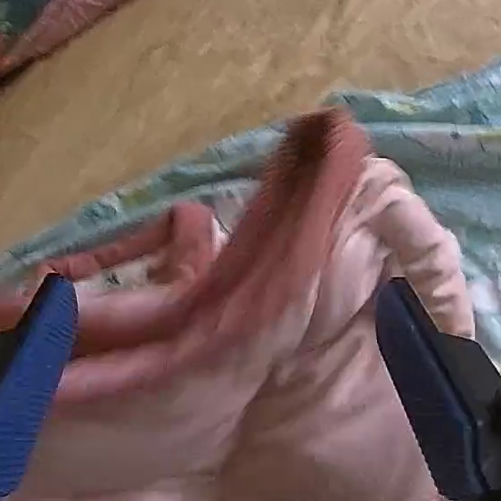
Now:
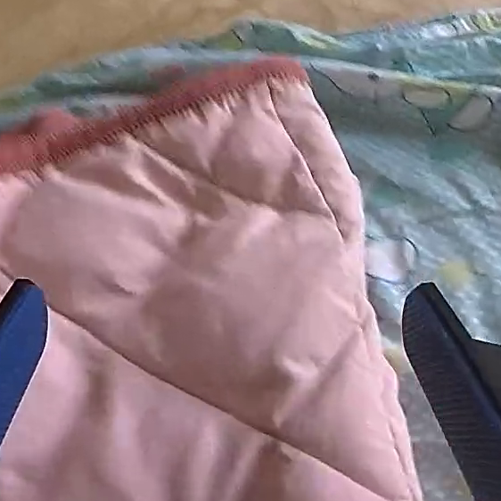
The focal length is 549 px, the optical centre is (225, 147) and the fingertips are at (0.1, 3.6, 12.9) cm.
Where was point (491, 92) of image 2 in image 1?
out of view
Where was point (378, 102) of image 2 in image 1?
[462, 156]
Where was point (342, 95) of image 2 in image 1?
[432, 154]
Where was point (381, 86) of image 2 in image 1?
[462, 142]
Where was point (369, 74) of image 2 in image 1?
[451, 132]
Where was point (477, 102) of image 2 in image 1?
out of view
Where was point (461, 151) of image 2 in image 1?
out of view
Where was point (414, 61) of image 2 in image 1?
[487, 111]
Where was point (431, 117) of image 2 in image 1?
out of view
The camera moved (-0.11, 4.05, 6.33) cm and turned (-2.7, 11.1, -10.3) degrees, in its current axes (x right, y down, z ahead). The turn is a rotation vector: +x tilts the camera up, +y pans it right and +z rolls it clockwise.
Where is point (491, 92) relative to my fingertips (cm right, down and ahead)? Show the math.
Same point in image 1: out of view, so can't triangulate
Depth by eye ≈ 29.7 cm
Right of the camera ≈ 15.8 cm
Down from the camera ≈ -3.3 cm
Offset = (right, down, depth) − fingertips = (15.8, -3.3, 29.7) − (0.1, 3.6, 12.9) = (15.7, -6.9, 16.8) cm
Between the fingers? no
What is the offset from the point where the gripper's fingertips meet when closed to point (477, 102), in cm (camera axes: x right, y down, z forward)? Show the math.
Same point in image 1: out of view, so can't triangulate
Depth by eye ≈ 30.2 cm
Right of the camera ≈ 15.0 cm
Down from the camera ≈ -2.7 cm
Offset = (right, down, depth) − fingertips = (15.0, -2.7, 30.2) − (0.1, 3.6, 12.9) = (14.9, -6.3, 17.3) cm
Between the fingers? no
